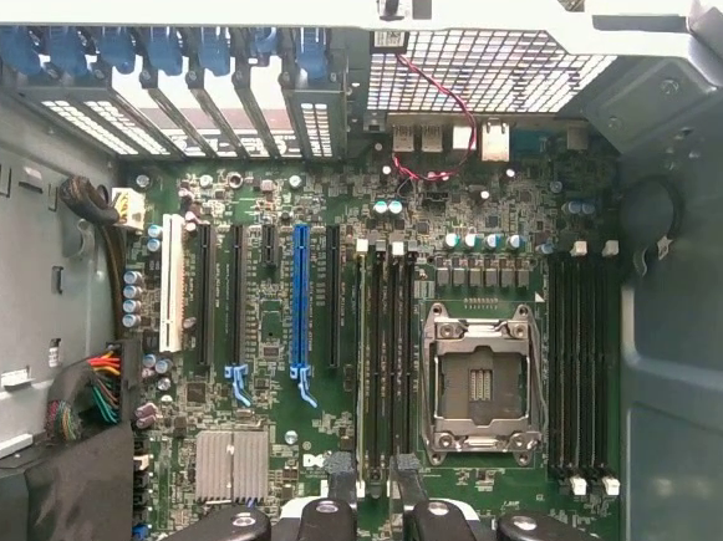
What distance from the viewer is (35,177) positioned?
9.35 inches

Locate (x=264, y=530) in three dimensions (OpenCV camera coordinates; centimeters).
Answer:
(-1.9, 5.1, 9.4)

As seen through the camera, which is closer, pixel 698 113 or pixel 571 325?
pixel 698 113

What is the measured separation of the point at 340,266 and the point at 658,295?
0.191 meters

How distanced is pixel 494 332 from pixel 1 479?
264mm

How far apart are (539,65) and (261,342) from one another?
222mm

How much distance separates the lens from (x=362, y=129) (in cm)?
30.6

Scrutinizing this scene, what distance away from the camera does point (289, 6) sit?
175 mm

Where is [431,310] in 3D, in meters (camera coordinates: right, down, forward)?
(0.045, 0.026, 0.319)

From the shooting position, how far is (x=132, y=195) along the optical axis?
11.83 inches

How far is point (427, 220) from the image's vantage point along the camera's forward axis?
32.4cm

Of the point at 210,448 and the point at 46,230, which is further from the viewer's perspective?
the point at 210,448

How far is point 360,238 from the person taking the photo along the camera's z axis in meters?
0.321

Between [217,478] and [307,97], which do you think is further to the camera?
[217,478]

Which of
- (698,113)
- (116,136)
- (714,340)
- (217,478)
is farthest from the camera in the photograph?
(217,478)

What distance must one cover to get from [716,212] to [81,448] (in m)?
0.333

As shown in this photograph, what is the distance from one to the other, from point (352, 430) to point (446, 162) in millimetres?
185

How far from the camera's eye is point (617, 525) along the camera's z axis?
0.313 metres

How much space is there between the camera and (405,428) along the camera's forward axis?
0.310 m

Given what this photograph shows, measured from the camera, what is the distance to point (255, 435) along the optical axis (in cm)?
30.6

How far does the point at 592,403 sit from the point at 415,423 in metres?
0.116

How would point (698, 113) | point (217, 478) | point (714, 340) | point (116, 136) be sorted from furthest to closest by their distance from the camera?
1. point (217, 478)
2. point (116, 136)
3. point (714, 340)
4. point (698, 113)

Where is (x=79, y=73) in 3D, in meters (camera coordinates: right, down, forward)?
(-0.123, -0.086, 0.211)
